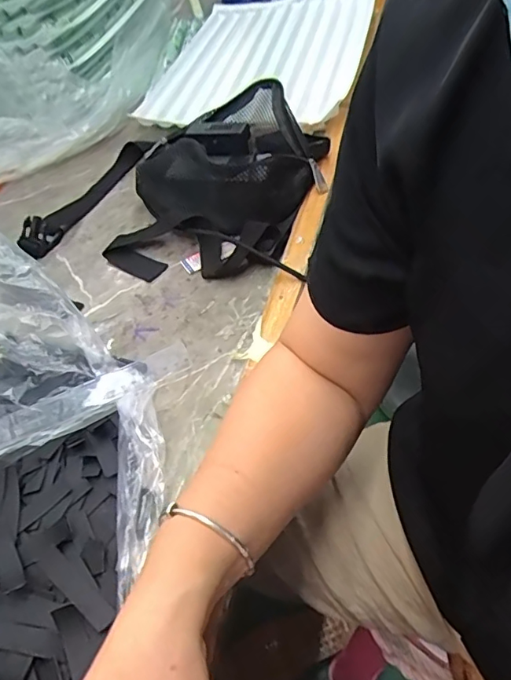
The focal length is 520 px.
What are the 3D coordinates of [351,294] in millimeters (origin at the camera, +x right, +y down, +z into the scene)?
(56, -27, 303)

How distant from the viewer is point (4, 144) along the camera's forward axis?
2.420 feet

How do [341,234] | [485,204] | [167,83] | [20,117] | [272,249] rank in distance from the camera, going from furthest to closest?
[167,83] > [20,117] > [272,249] > [341,234] > [485,204]

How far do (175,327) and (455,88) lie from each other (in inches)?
14.15

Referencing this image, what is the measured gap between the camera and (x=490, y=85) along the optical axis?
0.207 meters

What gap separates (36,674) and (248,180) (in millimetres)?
479

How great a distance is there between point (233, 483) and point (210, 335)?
227mm

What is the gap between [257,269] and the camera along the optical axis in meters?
0.556

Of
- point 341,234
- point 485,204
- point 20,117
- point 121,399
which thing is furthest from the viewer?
point 20,117

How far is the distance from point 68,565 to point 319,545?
0.220 meters

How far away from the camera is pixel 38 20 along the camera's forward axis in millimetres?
730

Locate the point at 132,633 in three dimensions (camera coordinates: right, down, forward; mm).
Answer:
(-56, 133, 234)

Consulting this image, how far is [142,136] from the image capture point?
845 mm

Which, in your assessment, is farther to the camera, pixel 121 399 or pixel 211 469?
pixel 121 399

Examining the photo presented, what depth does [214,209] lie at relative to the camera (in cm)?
58.4

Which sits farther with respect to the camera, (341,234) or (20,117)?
(20,117)

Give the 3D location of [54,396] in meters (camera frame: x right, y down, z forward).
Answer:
(-0.180, 0.050, 0.464)

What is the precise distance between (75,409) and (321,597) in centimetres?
29.4

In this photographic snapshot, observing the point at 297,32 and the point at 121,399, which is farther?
the point at 297,32

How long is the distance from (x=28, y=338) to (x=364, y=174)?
353mm

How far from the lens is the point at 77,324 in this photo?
477 mm

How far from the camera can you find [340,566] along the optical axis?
469 millimetres

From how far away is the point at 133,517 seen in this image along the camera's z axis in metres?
0.361
